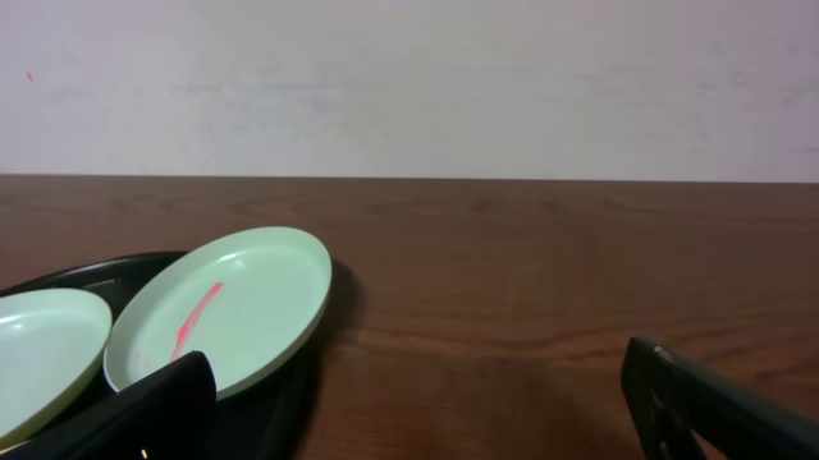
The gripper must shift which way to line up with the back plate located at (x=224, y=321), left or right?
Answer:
Left.
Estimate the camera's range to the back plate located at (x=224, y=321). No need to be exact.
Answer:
35 centimetres.
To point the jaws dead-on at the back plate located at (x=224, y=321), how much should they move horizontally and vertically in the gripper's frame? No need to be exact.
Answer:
15 centimetres to the left / 14 centimetres down.
